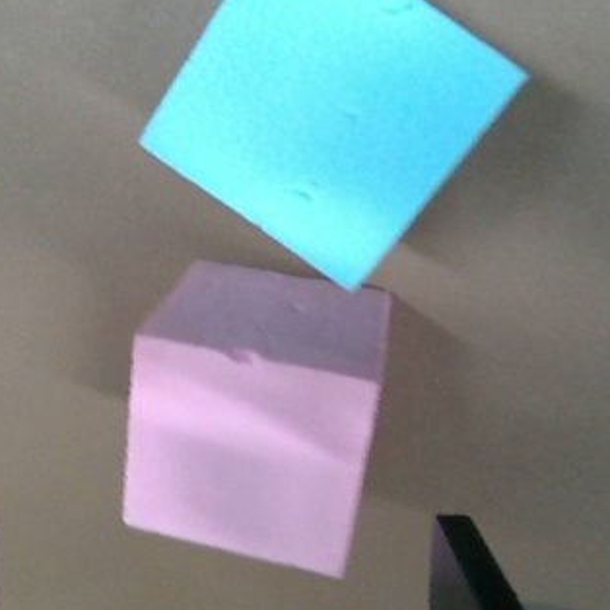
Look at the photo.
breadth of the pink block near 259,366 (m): 0.062
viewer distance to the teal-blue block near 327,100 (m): 0.157
